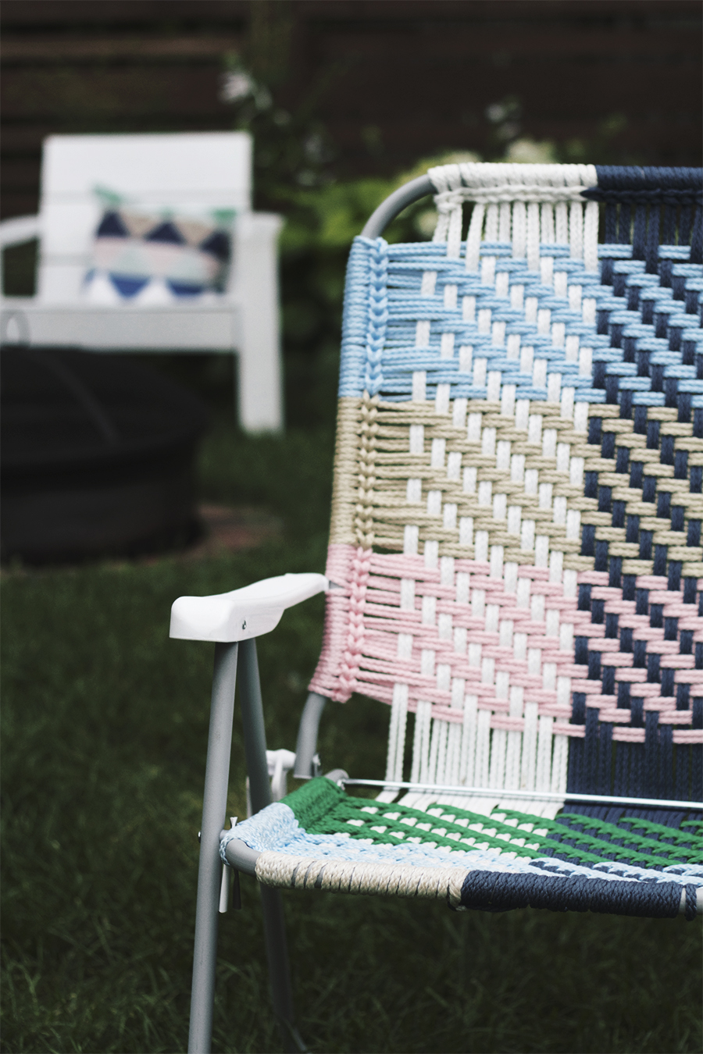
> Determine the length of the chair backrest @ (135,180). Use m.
0.65 m
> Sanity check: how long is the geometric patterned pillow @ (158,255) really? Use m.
0.38 m
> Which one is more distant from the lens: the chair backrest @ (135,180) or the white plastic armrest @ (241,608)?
the chair backrest
